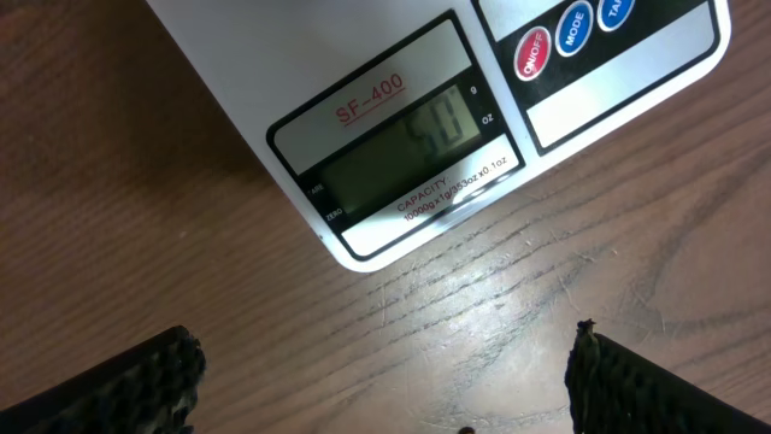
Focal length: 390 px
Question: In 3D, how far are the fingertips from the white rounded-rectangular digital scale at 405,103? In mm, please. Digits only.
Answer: 75

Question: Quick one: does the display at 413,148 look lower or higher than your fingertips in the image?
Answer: Higher

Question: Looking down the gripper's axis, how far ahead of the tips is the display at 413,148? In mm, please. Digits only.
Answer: 54

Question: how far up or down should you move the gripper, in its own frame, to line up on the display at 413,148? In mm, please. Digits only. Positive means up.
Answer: 36

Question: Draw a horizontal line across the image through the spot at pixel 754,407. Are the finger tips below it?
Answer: No

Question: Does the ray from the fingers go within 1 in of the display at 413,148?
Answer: No

